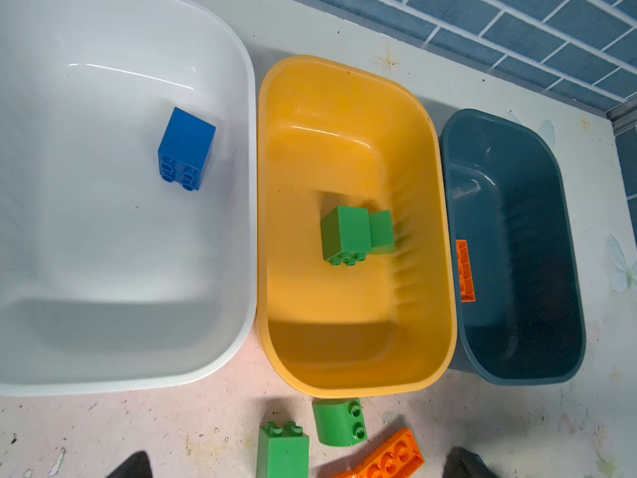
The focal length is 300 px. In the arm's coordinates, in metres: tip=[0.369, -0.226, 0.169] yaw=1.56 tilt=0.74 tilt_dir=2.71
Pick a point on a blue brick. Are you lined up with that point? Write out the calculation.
Blue brick: pixel (186, 148)
Where the gripper would land if lowered straight down: (225, 392)
Gap right in the image ≈ -0.041 m
Gap up in the image ≈ 0.166 m
Image right, in the arm's axes = (cos(yaw), sin(yaw)) = (cos(1.56), sin(1.56)) = (0.011, 1.000)
Image up, in the arm's axes = (-sin(yaw), cos(yaw)) = (-1.000, 0.011)
Move = gap right × image right + gap up × image up = -0.041 × (0.011, 1.000) + 0.166 × (-1.000, 0.011) = (-0.166, -0.039) m
Goal = tip + move = (0.369, -0.226) + (-0.166, -0.039) = (0.203, -0.265) m
Length of the move = √((-0.166)² + (-0.039)²) = 0.171 m
Lined up (within 0.02 m)? 0.171 ≥ 0.02, so no
